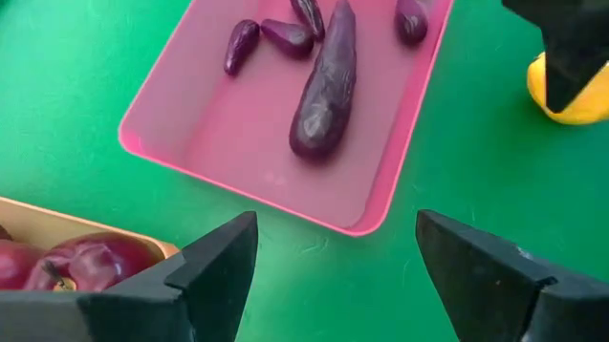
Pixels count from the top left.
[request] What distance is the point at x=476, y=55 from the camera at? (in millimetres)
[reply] around 288 mm
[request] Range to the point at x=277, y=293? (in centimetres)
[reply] around 23.8 cm
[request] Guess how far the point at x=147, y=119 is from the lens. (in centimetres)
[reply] around 22.8 cm
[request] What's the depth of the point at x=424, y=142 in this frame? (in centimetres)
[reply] around 26.6 cm
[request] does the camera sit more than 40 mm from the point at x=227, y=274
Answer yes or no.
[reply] yes
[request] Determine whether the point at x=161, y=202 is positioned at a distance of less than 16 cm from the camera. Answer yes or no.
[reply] no
